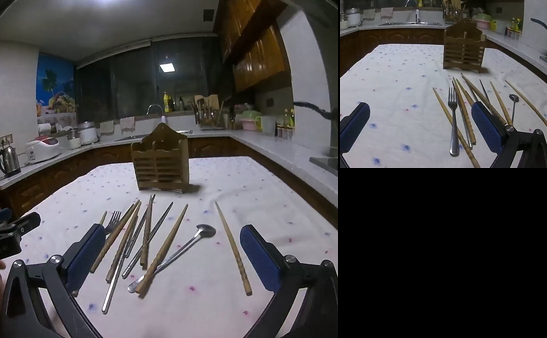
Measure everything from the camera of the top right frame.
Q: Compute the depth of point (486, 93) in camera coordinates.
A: Roughly 32.8 cm from the viewpoint.
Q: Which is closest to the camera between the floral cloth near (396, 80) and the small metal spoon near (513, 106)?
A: The small metal spoon is closer to the camera.
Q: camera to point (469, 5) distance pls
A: Somewhere near 178.2 cm.
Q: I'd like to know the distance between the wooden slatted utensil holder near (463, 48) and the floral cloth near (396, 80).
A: Just about 24.0 cm.
